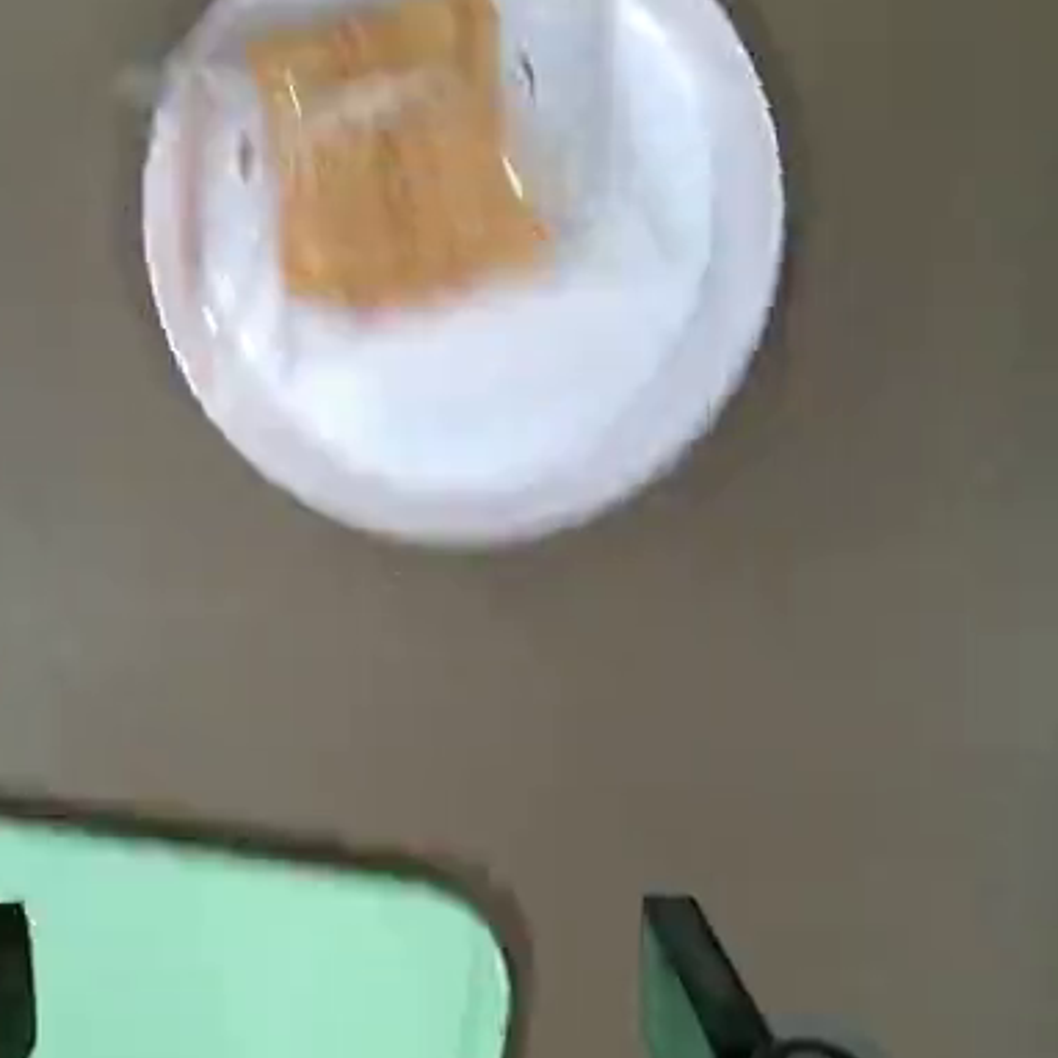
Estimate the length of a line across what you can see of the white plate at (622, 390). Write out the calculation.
Real size ~ 18.7 cm
Edges: (145, 211), (783, 211)
Apparent size = 783 - 145 = 638 px
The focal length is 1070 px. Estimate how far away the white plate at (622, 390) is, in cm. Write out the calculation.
Distance from the camera = focal length * real size / apparent size = 1070 * 18.7 / 638 = 31.4 cm
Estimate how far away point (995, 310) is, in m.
0.317
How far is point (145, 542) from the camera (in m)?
0.351
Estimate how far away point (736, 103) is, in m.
0.301
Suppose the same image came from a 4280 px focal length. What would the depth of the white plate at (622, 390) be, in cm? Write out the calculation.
Distance from the camera = focal length * real size / apparent size = 4280 * 18.7 / 638 = 125.4 cm
